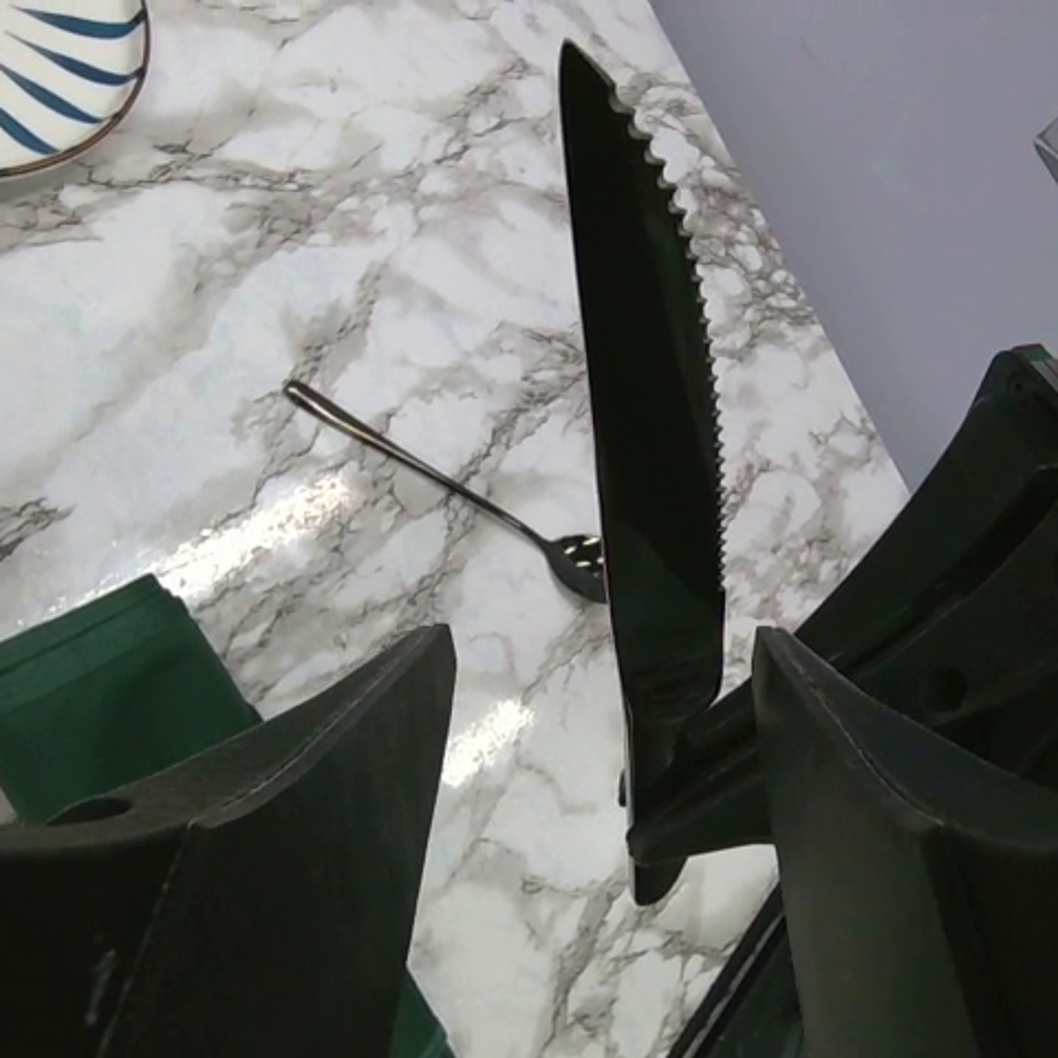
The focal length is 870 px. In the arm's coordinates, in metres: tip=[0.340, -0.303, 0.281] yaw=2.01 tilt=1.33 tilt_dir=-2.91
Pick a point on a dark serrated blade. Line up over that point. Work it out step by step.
Dark serrated blade: at (640, 296)
Spot straight below the gripper: (191, 776)
Error right in the image ~ -0.020 m, after correcting for the viewing angle (in raw pixels, the point is right of the landing spot)
Error up in the image ~ 0.045 m
Image right, in the arm's axes = (cos(yaw), sin(yaw)) = (cos(2.01), sin(2.01)) = (-0.425, 0.905)
Image up, in the arm's axes = (-sin(yaw), cos(yaw)) = (-0.905, -0.425)
Move = error right * image right + error up * image up = -0.020 * (-0.425, 0.905) + 0.045 * (-0.905, -0.425) = (-0.032, -0.037) m
Target = tip + move = (0.340, -0.303) + (-0.032, -0.037) = (0.308, -0.340) m
Distance to move = sqrt((-0.032)**2 + (-0.037)**2) = 0.049 m
Lined up before moving (within 0.02 m)? 0.049 >= 0.02, so no
